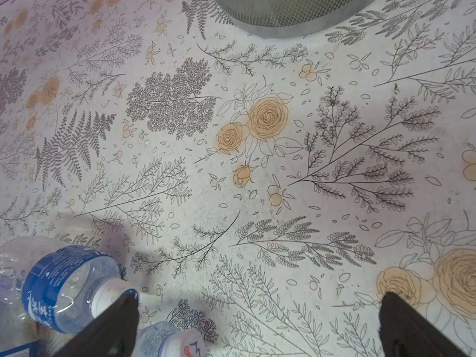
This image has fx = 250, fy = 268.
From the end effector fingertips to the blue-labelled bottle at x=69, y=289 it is 8 in.
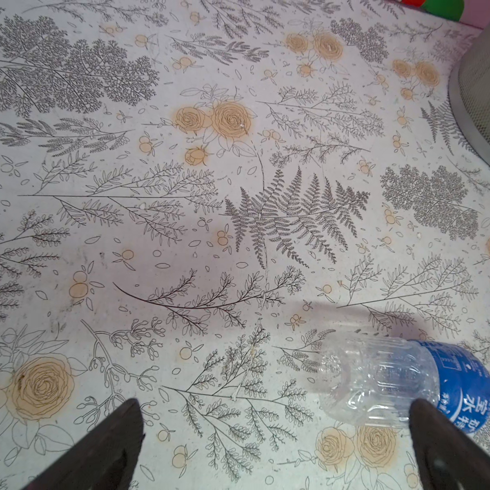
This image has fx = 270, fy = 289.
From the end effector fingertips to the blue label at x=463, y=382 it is 7 in.
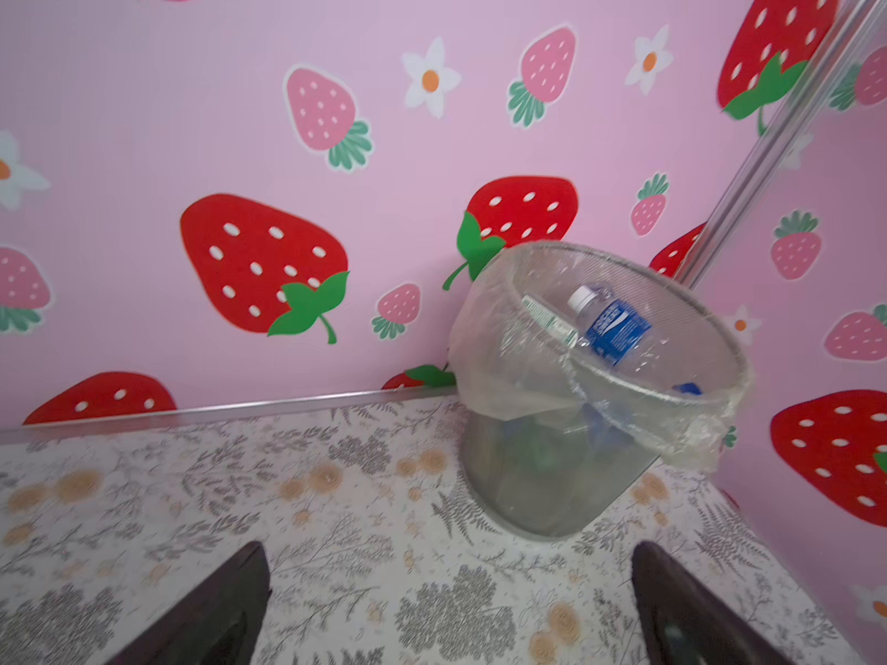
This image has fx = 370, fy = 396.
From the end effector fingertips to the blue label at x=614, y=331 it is 15 in.
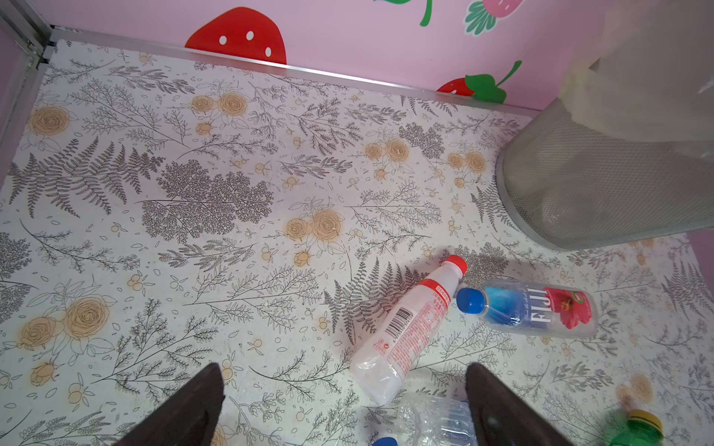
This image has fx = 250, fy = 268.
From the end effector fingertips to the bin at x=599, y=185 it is 15 in.
